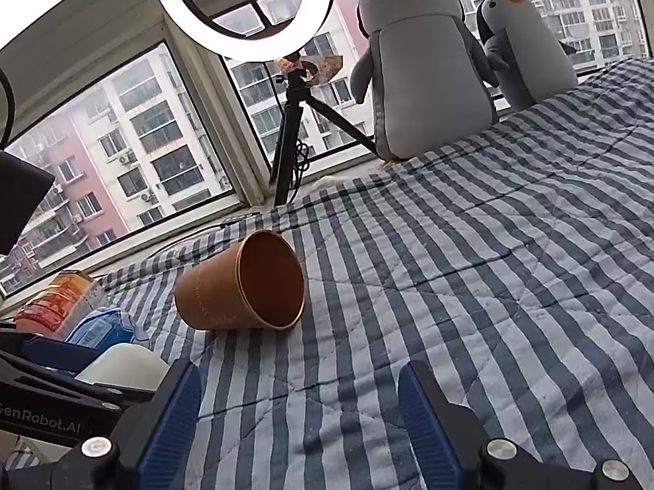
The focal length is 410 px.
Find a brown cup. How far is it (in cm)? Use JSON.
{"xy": [257, 284], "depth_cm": 32.5}
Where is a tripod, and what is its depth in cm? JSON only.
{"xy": [282, 170], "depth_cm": 52.3}
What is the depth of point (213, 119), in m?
0.592
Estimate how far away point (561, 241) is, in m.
0.249
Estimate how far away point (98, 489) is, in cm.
6.5
